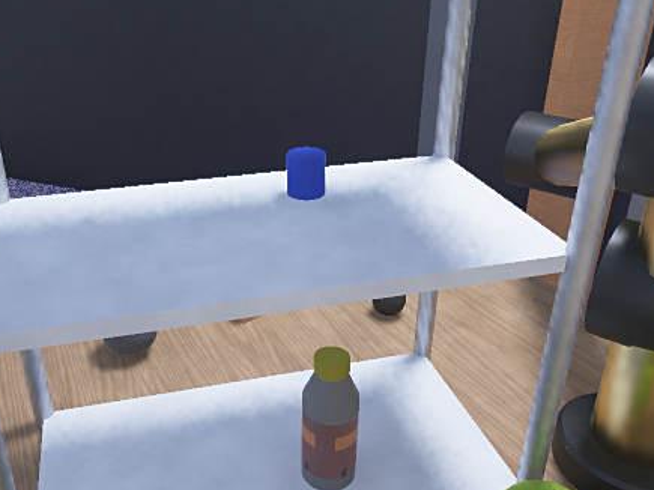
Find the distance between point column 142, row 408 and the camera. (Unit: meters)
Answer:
About 0.675 meters.
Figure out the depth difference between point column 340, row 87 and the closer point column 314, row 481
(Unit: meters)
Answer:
About 2.260 meters.
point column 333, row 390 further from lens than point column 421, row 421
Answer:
No.
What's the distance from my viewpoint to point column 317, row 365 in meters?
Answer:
About 0.547 meters.
